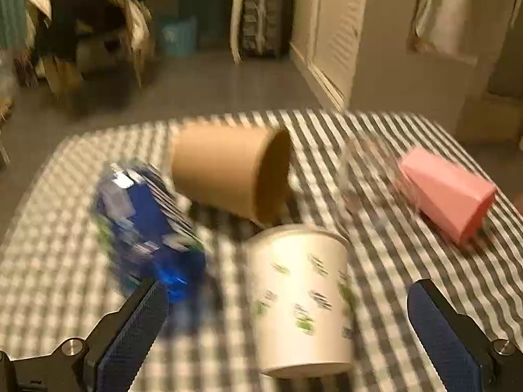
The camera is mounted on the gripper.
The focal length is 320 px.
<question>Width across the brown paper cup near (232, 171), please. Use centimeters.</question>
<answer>7.3 centimeters wide.</answer>
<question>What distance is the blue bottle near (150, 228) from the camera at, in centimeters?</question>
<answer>18.8 centimeters from the camera.</answer>
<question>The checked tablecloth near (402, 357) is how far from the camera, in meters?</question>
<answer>About 0.193 meters.</answer>
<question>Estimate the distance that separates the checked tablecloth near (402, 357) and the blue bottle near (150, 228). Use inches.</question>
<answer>Best guess: 7.6 inches.</answer>
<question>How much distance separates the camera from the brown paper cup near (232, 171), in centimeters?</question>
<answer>23.5 centimeters or so.</answer>
